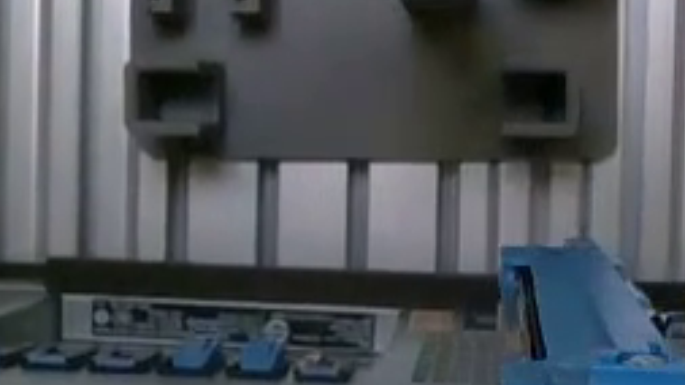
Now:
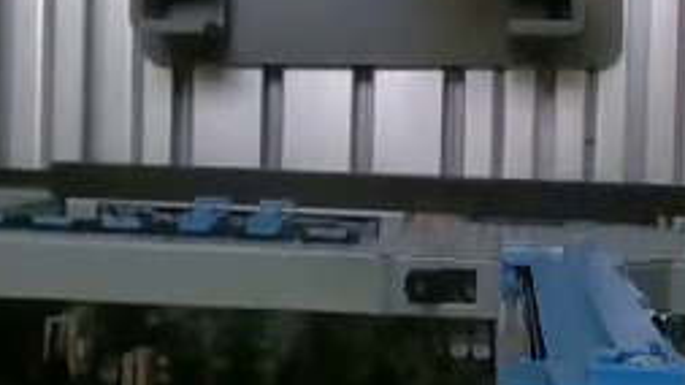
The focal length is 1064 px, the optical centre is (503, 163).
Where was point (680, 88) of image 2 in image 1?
[675, 180]
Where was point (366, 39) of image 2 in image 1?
[361, 136]
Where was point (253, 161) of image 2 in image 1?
[248, 254]
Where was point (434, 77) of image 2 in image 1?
[429, 168]
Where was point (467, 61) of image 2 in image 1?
[461, 156]
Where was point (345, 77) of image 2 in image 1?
[340, 168]
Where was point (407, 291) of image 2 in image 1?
out of view
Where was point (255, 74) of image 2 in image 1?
[251, 167]
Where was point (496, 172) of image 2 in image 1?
[491, 264]
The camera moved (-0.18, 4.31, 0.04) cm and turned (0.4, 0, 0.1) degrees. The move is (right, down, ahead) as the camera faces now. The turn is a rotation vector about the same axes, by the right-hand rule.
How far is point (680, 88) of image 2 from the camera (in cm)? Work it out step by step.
Same point in image 1: (675, 180)
Lens distortion: small
With the camera's turn undone = (675, 180) rotated by (-0.4, 0, -0.1) degrees = (675, 187)
Shift in y = 187 − 88 = 99 px
Pixels from centre = 187 − 163 = 24 px
Depth = (focal length × move down − pixels from centre × move ahead) / shift = (1064 × 4.31 − 24 × 0.04) / 99 = (4585.84 − 0.96) / 99 = 4584.88 / 99 = 46.3 cm
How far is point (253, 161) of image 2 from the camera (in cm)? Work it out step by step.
Same point in image 1: (248, 254)
Lens distortion: small
With the camera's turn undone = (248, 254) rotated by (-0.4, 0, -0.1) degrees = (248, 262)
Shift in y = 262 − 161 = 101 px
Pixels from centre = 262 − 163 = 99 px
Depth = (focal length × move down − pixels from centre × move ahead) / shift = (1064 × 4.31 − 99 × 0.04) / 101 = (4585.84 − 3.96) / 101 = 4581.88 / 101 = 45.4 cm
